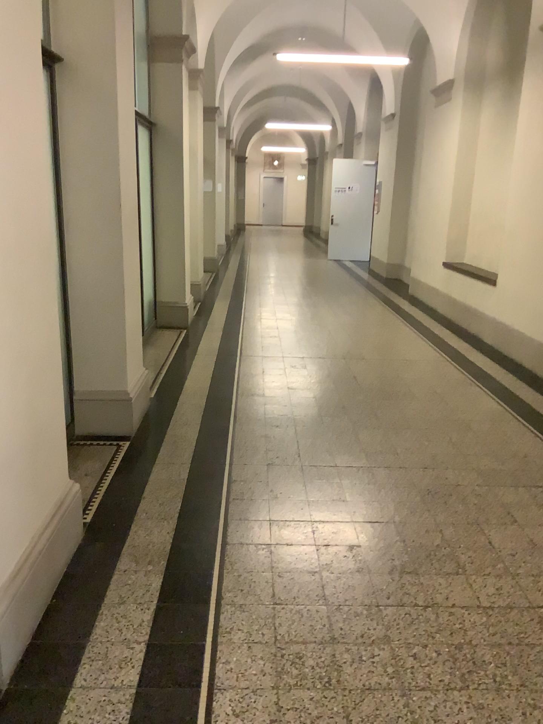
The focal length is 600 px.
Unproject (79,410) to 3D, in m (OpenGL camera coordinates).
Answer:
(-1.20, -0.35, -3.76)

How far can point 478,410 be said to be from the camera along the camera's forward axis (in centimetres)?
436

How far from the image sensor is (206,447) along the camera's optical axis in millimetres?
3633

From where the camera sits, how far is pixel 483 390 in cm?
472

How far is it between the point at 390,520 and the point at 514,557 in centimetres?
57

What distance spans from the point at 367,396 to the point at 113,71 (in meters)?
2.77

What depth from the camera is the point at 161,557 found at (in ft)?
8.35

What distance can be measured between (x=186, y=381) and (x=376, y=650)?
297cm

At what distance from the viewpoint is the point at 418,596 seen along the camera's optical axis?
235 centimetres

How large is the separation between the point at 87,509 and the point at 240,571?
2.82 feet

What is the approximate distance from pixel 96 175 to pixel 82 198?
16 centimetres

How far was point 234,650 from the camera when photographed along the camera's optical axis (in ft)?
6.65

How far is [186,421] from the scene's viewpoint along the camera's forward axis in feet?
13.1

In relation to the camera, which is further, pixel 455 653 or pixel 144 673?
pixel 455 653

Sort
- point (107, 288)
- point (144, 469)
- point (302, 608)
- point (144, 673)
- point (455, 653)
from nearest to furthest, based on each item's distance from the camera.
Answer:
point (144, 673) < point (455, 653) < point (302, 608) < point (144, 469) < point (107, 288)

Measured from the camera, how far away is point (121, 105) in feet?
11.0

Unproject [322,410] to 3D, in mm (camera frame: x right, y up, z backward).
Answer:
(370, -399, -4266)

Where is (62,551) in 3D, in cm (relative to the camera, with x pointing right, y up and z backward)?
(-82, -78, -237)

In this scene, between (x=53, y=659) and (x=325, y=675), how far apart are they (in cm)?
89

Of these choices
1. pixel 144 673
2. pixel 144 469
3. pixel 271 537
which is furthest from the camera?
pixel 144 469

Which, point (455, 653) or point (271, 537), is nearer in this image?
point (455, 653)

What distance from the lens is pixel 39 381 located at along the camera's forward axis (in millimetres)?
2164

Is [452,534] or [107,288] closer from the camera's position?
[452,534]
